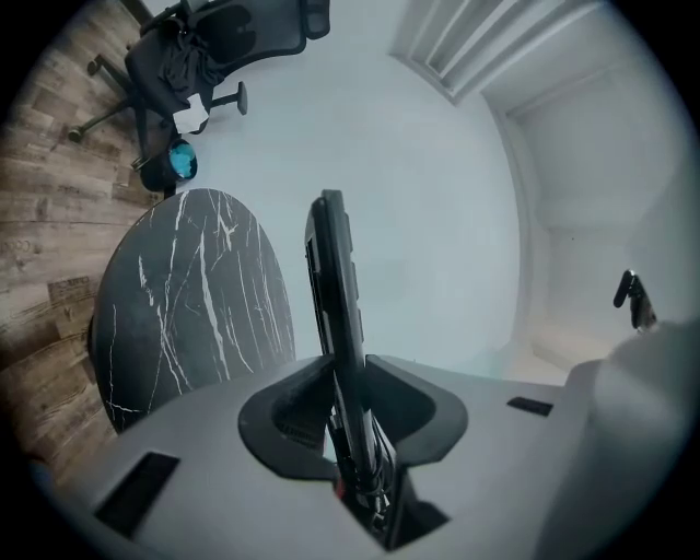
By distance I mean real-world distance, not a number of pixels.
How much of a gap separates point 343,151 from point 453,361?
1551 millimetres

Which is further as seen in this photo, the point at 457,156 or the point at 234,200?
the point at 457,156

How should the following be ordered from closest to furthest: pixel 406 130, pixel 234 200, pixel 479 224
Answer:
pixel 234 200
pixel 406 130
pixel 479 224

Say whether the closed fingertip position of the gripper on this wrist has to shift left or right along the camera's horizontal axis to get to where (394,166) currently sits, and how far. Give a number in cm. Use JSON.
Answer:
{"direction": "right", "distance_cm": 24.8}

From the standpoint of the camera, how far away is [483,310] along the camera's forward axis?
3.291ft

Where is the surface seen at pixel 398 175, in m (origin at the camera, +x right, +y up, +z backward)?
(0.280, 0.552, -0.803)

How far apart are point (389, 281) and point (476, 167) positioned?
3.387 ft

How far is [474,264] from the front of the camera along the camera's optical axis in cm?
93.7

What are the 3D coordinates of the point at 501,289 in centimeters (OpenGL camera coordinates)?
(119.4, -10.2, -100.8)

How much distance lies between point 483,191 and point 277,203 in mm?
1326

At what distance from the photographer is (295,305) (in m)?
0.824

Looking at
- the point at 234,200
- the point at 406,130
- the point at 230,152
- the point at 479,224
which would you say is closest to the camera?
the point at 234,200

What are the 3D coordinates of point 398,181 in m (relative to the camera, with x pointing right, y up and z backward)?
(0.278, 0.519, -0.807)

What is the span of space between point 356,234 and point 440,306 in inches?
26.78

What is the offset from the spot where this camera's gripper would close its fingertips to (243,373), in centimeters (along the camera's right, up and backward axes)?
(-24.9, -17.3, -20.4)

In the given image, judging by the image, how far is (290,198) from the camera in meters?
0.753

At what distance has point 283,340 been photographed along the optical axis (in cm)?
64.5

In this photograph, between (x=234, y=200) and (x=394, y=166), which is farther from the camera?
(x=394, y=166)

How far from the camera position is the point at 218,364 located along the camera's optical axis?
0.794 ft

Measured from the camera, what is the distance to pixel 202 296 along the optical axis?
0.243 m

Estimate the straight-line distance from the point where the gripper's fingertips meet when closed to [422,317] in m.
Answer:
0.962

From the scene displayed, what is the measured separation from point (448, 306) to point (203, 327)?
1160 mm

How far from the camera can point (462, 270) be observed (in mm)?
931

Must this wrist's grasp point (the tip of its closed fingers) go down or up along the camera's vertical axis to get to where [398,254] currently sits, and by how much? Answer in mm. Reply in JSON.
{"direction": "up", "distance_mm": 172}

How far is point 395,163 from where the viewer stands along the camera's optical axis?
791 millimetres

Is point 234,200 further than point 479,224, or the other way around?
point 479,224

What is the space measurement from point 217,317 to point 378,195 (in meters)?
0.848
